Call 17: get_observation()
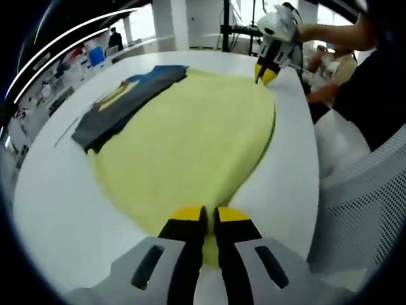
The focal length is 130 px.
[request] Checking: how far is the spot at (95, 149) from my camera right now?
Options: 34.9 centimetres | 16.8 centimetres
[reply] 16.8 centimetres
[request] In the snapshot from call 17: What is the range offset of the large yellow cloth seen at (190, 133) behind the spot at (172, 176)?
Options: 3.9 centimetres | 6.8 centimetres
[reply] 3.9 centimetres
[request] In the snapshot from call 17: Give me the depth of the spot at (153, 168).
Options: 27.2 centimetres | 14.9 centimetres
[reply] 14.9 centimetres
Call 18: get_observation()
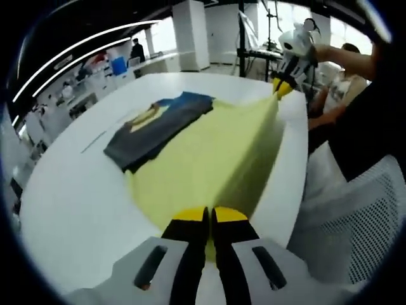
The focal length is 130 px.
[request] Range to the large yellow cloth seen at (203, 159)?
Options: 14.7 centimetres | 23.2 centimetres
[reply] 23.2 centimetres
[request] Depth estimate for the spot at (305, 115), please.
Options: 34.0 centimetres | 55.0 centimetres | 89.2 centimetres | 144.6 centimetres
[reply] 34.0 centimetres
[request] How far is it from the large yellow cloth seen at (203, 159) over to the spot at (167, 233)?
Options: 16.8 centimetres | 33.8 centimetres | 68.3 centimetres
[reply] 16.8 centimetres
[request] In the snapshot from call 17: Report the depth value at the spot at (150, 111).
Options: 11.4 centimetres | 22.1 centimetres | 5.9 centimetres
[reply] 22.1 centimetres
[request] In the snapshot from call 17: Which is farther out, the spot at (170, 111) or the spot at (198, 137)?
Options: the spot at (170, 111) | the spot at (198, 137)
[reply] the spot at (170, 111)
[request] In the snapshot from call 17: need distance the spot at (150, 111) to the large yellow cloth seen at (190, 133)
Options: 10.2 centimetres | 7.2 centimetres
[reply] 10.2 centimetres
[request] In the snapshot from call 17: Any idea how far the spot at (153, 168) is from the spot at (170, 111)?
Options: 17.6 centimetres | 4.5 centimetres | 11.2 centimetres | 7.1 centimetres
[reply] 11.2 centimetres
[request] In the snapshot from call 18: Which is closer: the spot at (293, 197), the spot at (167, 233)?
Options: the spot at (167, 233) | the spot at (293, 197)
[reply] the spot at (167, 233)
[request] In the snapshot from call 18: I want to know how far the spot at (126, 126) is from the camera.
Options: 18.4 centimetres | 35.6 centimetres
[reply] 35.6 centimetres
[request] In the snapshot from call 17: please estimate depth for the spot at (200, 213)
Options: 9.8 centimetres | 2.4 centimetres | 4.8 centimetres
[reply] 9.8 centimetres
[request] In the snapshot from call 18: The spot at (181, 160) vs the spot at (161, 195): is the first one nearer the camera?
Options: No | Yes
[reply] No
